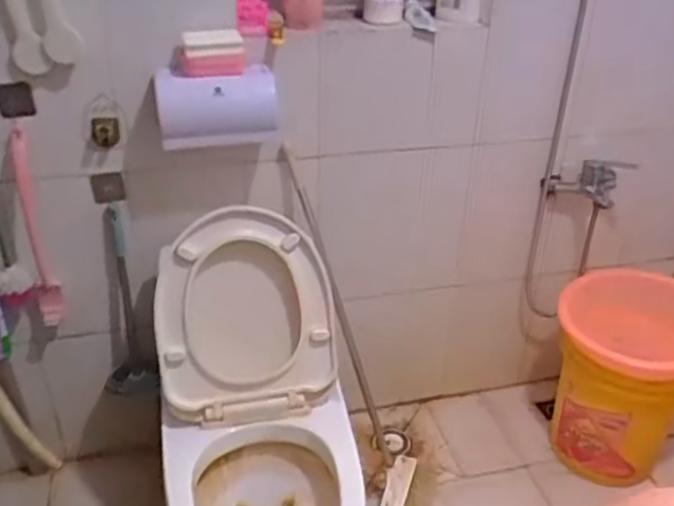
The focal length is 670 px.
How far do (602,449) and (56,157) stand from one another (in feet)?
4.318

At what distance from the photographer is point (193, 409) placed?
1217 millimetres

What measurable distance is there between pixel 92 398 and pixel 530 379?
112.4 cm

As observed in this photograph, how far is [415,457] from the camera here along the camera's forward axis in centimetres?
162.6

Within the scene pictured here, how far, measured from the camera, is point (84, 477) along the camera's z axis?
1564 mm

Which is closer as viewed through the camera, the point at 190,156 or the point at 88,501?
the point at 190,156

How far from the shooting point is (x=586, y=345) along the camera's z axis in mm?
1451

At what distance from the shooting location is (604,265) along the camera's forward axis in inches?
63.40

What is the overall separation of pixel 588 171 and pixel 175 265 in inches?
37.19

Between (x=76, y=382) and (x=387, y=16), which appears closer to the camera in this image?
(x=387, y=16)

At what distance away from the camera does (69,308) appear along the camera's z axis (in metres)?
1.397

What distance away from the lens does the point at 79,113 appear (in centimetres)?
122.4

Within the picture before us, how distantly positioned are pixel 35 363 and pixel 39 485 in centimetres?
29.5

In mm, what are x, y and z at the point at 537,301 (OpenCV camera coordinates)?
(492, 119, 1647)

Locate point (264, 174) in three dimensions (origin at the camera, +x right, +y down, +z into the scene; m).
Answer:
(-0.145, -0.157, 1.339)

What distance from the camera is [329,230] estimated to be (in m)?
1.559

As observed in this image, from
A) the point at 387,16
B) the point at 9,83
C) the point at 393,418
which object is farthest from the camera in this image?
the point at 393,418

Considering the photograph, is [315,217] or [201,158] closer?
[201,158]

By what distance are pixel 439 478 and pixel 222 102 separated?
100.5 centimetres

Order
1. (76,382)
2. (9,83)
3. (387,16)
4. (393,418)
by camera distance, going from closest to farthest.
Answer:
(9,83) → (387,16) → (76,382) → (393,418)

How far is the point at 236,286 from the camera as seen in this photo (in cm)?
119.5

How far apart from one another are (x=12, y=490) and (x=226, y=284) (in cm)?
78.1

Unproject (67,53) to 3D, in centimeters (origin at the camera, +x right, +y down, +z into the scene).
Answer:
(-46.4, -34.5, 115.5)
